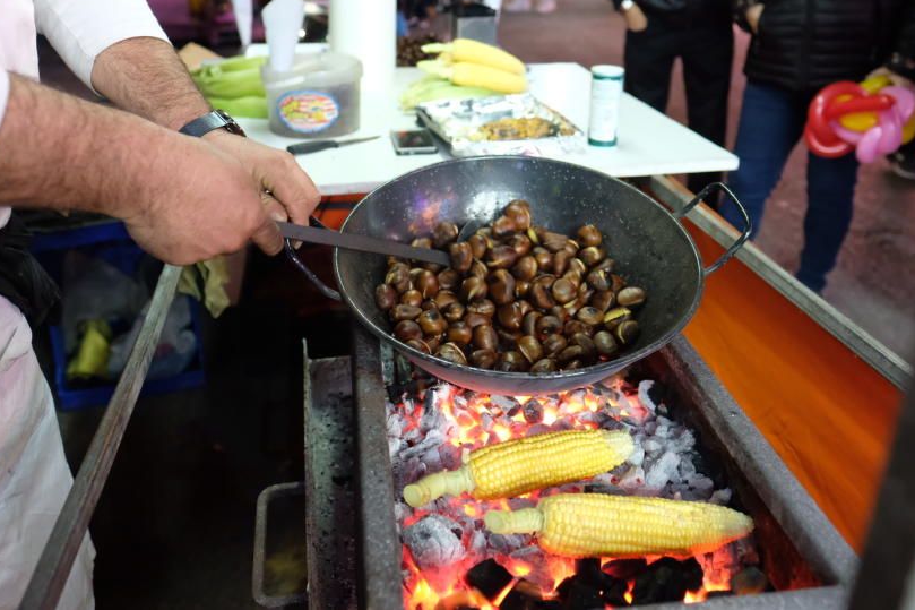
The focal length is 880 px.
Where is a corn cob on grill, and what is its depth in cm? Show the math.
Location: (623, 526)
Opposite edges: (485, 522), (752, 529)
Span in pixels = √((752 - 485)² + (529 - 522)²) = 267 px
Physical span ≈ 23.2 cm
Distance = focal length · physical span / span in pixels = 880 · 23.2 / 267 = 76.5 cm
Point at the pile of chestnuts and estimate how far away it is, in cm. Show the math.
Location: (512, 298)
Opposite edges: (374, 291), (641, 302)
Span in pixels = √((641 - 374)² + (302 - 291)²) = 267 px
Physical span ≈ 27.7 cm
Distance = focal length · physical span / span in pixels = 880 · 27.7 / 267 = 91.3 cm
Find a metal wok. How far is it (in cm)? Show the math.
Location: (557, 211)
Opposite edges: (288, 248), (719, 265)
Span in pixels = √((719 - 288)² + (265 - 248)²) = 431 px
Physical span ≈ 47.4 cm
Distance = focal length · physical span / span in pixels = 880 · 47.4 / 431 = 96.8 cm
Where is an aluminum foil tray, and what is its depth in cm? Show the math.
Location: (502, 126)
Opposite edges: (419, 117), (584, 137)
Span in pixels = √((584 - 419)² + (137 - 117)²) = 166 px
Physical span ≈ 24.7 cm
Distance = focal length · physical span / span in pixels = 880 · 24.7 / 166 = 130.9 cm
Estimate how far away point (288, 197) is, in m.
0.867
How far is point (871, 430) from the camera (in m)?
1.101
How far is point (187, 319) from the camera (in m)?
1.633
